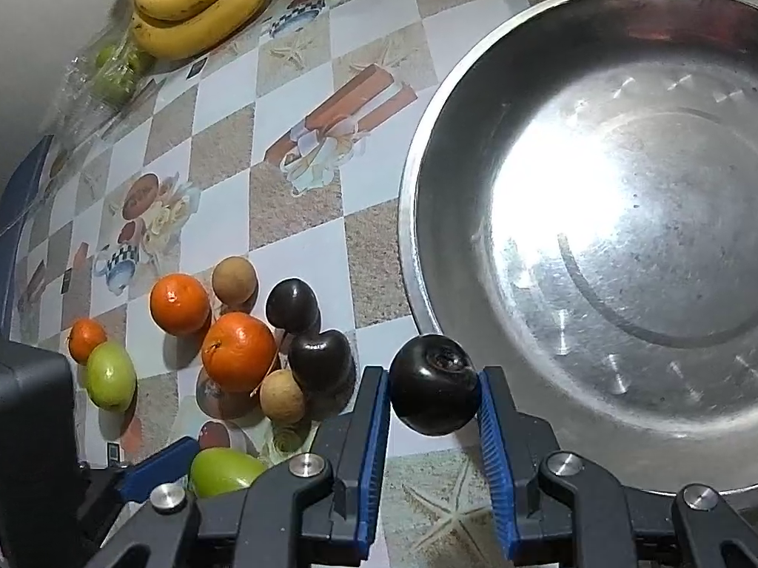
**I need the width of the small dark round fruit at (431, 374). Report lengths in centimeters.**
2.2 centimeters

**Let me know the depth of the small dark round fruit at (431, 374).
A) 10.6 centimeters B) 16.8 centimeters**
A

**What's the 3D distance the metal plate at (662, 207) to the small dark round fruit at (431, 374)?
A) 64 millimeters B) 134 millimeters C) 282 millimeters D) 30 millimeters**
B

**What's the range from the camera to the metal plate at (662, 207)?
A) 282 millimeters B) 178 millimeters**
B

